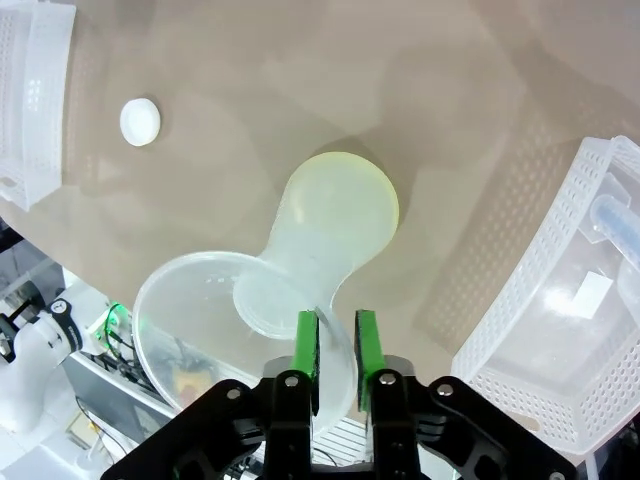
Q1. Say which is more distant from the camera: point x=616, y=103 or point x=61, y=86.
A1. point x=61, y=86

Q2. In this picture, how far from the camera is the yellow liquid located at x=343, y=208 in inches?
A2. 12

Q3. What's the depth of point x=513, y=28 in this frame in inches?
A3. 9

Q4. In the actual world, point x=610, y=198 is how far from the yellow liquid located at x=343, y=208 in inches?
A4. 9

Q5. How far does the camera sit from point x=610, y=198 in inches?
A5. 9

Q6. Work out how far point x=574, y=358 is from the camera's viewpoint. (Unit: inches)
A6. 13

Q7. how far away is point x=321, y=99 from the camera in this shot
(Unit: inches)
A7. 12

